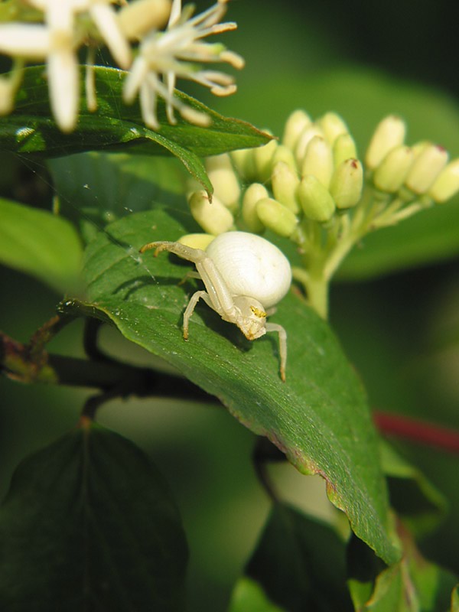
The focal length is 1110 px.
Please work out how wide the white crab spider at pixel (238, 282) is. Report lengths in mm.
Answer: 13mm.
